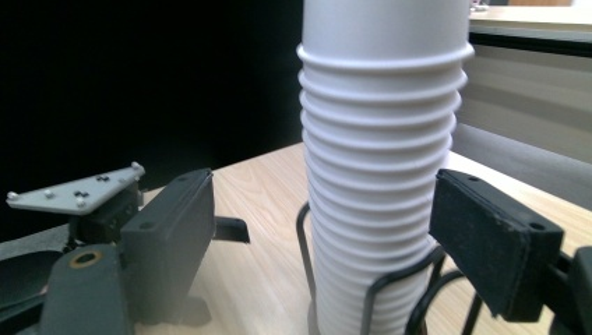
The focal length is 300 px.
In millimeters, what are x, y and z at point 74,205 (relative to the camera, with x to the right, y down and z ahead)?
(-160, 28, 218)

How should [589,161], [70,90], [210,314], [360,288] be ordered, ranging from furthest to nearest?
[589,161] > [70,90] > [210,314] > [360,288]

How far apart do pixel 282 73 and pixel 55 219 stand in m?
1.097

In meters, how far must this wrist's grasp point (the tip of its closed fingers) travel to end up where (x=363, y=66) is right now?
0.058

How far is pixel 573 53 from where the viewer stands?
32.37 inches

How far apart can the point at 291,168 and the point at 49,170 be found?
3.233 feet

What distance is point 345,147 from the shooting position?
0.151 metres

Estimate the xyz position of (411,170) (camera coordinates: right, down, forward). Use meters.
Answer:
(0.057, 0.002, 0.150)

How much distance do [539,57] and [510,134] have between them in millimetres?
334

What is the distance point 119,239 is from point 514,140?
1604 millimetres

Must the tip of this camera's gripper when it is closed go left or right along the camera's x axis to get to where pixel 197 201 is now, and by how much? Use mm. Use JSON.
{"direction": "left", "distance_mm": 36}

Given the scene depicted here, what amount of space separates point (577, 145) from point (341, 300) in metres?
1.452

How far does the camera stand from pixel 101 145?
1047 millimetres

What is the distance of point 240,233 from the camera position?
270 millimetres

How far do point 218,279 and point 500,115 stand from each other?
1.507 metres

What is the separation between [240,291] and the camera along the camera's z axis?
13.02 inches

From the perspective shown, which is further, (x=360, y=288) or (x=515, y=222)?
(x=360, y=288)

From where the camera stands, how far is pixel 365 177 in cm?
15.6

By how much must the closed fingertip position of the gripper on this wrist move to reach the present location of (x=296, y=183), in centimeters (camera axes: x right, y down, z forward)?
(-0.7, 2.0, 38.5)

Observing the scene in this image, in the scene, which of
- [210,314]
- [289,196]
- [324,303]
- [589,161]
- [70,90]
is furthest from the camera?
[589,161]

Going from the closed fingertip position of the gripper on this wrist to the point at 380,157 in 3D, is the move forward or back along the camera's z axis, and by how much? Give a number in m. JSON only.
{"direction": "forward", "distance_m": 0.036}

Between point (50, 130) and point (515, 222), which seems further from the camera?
point (50, 130)

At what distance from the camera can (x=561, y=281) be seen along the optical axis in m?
0.062

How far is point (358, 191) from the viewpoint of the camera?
16.2cm

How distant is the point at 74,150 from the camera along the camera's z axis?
40.56 inches

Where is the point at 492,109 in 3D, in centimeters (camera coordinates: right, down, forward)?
(91.9, -26.9, 140.7)

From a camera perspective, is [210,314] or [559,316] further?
[210,314]
